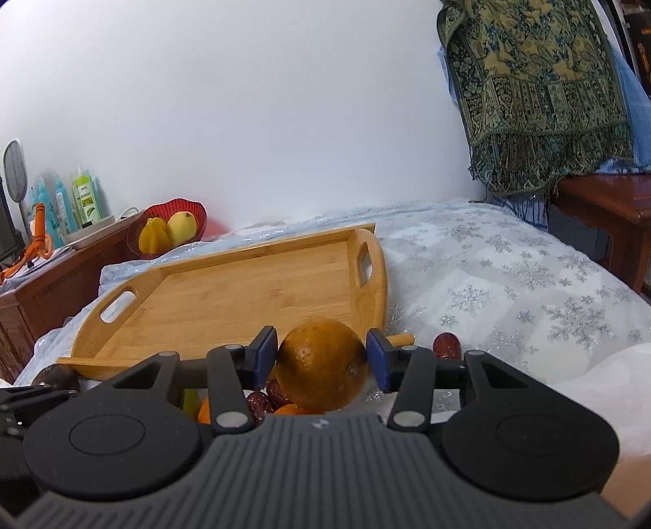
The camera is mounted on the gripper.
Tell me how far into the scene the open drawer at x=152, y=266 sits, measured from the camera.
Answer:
Not in this picture
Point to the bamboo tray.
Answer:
x=228, y=301
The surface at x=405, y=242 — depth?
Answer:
407 millimetres
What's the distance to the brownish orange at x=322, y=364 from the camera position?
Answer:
115 millimetres
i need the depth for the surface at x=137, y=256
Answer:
641 millimetres
